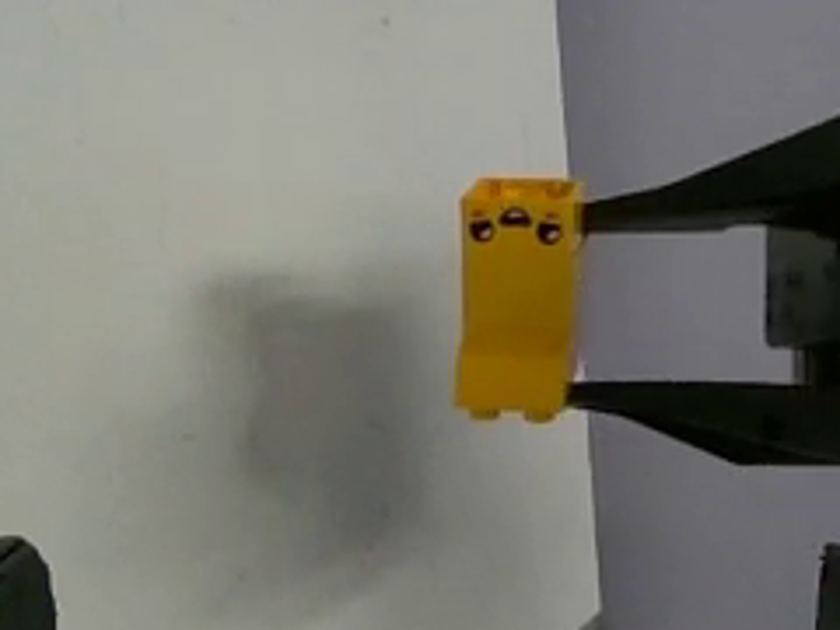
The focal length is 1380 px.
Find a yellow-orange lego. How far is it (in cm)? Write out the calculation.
Pixel: (523, 222)
Opposite edges: (514, 410), (524, 179)
Size in pixels = √((524 − 514)² + (410 − 179)²) = 231 px
Actual size ≈ 6.6 cm
Depth = focal length × actual size / size in pixels = 1380 × 6.6 / 231 = 39.4 cm
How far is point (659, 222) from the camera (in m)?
0.410
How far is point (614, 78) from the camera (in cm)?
77.4
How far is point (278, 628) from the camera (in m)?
0.474
